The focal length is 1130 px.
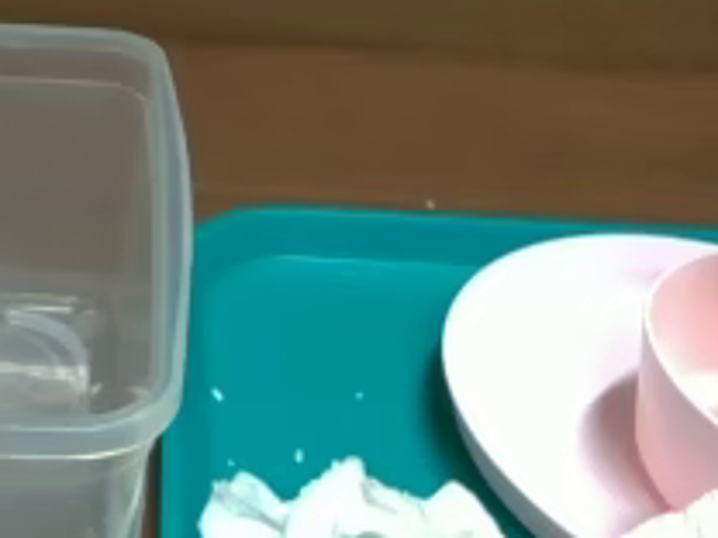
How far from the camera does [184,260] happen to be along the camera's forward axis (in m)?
0.25

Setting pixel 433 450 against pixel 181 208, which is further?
pixel 433 450

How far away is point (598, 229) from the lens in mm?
469

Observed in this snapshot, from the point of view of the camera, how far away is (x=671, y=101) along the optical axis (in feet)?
2.02

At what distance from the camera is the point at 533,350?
39.7 cm

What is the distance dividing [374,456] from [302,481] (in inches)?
1.04

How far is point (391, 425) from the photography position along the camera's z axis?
0.36 meters

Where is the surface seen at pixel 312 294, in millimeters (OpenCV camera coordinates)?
(-19, 9, 419)

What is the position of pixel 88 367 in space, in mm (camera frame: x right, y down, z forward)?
(-88, 32, 356)

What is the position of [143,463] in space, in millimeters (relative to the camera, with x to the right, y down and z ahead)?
(-42, 38, 217)

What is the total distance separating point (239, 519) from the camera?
279 mm

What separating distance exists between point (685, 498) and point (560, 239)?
0.12 m

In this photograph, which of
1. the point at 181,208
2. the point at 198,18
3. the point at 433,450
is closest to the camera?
the point at 181,208

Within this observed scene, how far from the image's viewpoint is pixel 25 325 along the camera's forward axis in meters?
0.37

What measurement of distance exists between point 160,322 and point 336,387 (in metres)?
0.15

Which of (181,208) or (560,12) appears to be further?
(560,12)

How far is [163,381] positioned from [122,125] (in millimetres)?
149

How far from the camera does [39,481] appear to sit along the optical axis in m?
0.21

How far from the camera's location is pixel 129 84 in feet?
1.09

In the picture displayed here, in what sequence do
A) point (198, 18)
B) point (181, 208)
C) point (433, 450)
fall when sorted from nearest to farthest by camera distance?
1. point (181, 208)
2. point (433, 450)
3. point (198, 18)

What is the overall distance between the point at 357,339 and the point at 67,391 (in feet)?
0.34

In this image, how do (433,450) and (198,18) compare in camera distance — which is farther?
(198,18)

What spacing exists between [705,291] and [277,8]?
29.8 cm
